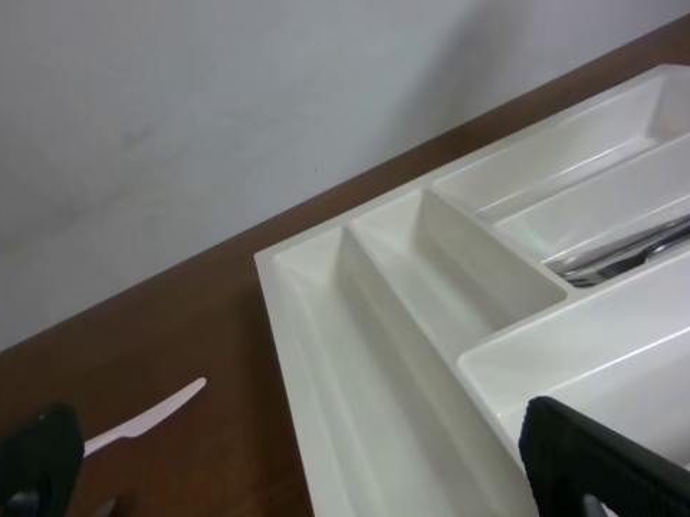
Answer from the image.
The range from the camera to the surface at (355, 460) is 11.1 inches.
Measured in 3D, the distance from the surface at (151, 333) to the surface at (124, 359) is 1.5 inches.
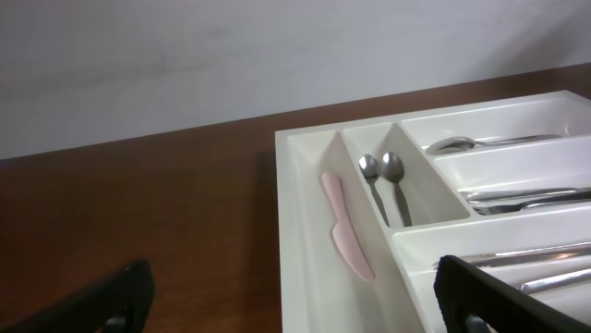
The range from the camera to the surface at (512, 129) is 17.2 inches.
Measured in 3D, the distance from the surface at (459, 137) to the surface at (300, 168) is 9.4 inches.
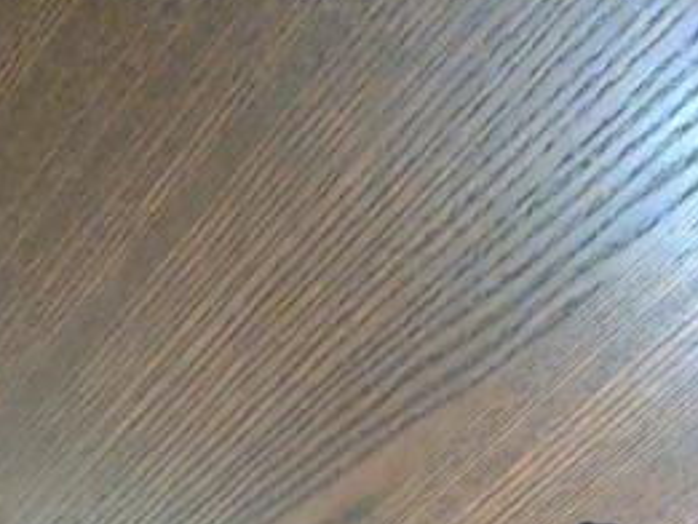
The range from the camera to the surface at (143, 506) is 8.6 inches.
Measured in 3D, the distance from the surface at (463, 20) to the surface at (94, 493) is 5.6 inches.
